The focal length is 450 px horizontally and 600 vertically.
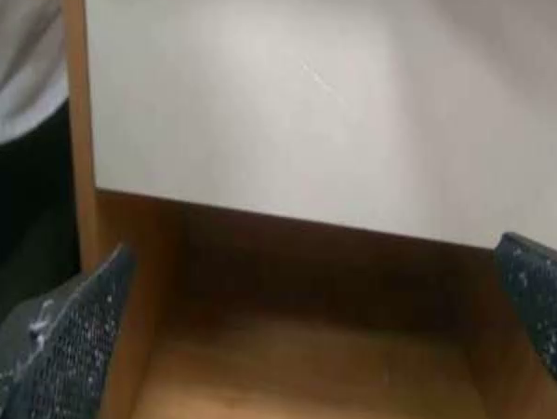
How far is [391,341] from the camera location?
0.55m

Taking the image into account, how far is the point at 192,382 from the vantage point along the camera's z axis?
46.8 cm

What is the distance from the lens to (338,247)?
0.64 meters

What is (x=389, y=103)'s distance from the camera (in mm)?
272

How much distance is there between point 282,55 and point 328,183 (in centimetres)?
6.8

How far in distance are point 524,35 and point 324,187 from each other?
0.13m

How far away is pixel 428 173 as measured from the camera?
28.7 centimetres

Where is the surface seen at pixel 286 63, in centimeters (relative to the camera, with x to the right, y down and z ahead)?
(0.5, -6.4, 26.6)

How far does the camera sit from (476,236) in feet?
0.99

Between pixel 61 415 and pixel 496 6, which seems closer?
pixel 61 415

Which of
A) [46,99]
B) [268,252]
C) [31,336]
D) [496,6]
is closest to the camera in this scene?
[31,336]

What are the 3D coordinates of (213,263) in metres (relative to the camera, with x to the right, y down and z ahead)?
(-0.087, 0.054, 0.606)

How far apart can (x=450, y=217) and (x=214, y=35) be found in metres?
0.17

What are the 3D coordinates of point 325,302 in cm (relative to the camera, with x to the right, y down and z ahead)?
(6.1, 9.0, 58.3)

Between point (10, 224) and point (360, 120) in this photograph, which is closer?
point (360, 120)

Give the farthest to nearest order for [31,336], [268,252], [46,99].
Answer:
[268,252]
[46,99]
[31,336]

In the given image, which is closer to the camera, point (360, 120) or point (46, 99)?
point (360, 120)

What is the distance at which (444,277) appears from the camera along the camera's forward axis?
632 mm

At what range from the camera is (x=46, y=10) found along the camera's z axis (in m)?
0.36

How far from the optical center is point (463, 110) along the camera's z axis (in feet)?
0.89

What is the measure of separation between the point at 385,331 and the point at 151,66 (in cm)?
39.8

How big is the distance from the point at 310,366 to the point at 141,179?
0.28 meters

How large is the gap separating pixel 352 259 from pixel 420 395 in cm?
18.9
